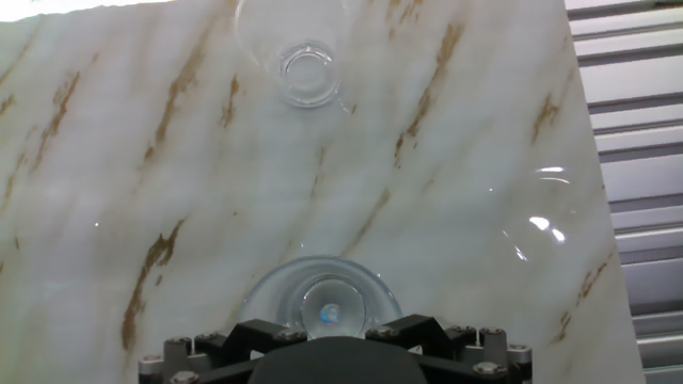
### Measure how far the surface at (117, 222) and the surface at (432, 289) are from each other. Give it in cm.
About 25.8 centimetres

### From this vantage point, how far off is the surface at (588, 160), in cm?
About 38.2 centimetres

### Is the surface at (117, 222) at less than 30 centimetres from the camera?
No

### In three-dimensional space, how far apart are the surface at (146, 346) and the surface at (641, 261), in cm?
About 39.1 centimetres

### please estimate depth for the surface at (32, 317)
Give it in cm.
About 38.7 centimetres

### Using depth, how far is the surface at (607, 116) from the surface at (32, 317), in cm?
About 48.7 centimetres

